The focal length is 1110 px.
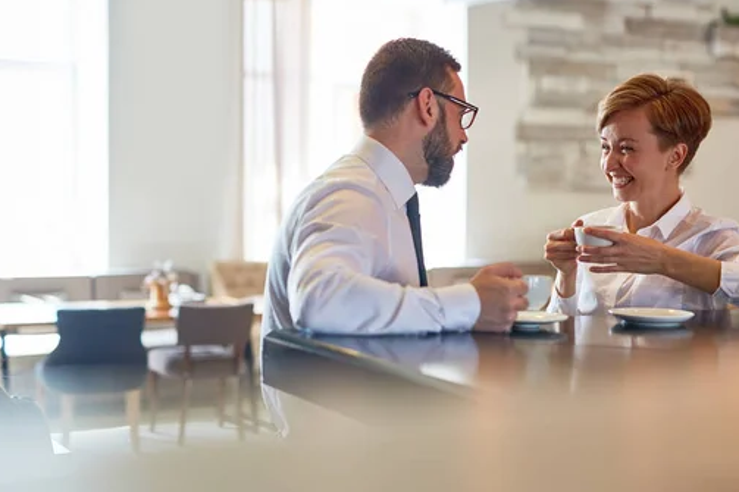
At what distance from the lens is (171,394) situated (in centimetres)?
711

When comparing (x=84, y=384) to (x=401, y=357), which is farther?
(x=84, y=384)

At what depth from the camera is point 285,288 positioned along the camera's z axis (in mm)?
2115

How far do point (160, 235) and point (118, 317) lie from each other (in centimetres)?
211

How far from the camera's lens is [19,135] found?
294 inches

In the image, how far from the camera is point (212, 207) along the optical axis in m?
7.54

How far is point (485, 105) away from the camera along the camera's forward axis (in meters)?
8.37

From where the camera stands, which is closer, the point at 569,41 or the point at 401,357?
the point at 401,357

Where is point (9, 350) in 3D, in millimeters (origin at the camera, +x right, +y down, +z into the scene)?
(-2107, 611, 6504)

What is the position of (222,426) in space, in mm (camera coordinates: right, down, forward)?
(-857, 1055, 6461)

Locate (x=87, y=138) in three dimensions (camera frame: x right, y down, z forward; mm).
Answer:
(-1886, -717, 7436)

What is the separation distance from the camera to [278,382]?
62.2 inches

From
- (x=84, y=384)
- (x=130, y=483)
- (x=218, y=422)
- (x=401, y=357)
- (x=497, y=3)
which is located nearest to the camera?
(x=130, y=483)

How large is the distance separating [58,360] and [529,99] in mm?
4489

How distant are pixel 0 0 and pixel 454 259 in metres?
3.66

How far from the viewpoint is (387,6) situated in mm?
8377

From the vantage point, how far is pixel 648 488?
68cm

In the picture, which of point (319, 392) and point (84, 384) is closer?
point (319, 392)

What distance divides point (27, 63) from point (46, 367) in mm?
2800

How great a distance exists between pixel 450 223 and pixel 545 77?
135 cm

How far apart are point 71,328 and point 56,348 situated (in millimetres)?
157

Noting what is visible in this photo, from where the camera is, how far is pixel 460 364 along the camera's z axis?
1.36 m

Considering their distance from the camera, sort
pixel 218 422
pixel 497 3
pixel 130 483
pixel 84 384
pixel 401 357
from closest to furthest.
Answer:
1. pixel 130 483
2. pixel 401 357
3. pixel 84 384
4. pixel 218 422
5. pixel 497 3
